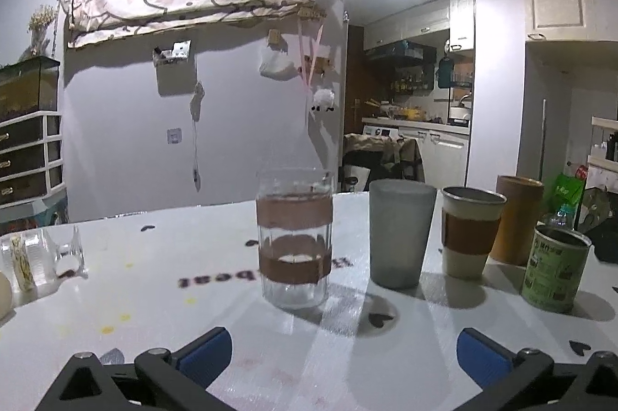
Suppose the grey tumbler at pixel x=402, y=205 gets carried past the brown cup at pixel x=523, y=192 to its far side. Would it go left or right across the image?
right
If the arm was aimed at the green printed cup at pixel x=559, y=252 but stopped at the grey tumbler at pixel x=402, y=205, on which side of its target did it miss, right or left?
left
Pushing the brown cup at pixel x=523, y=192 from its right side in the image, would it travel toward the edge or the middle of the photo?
the middle
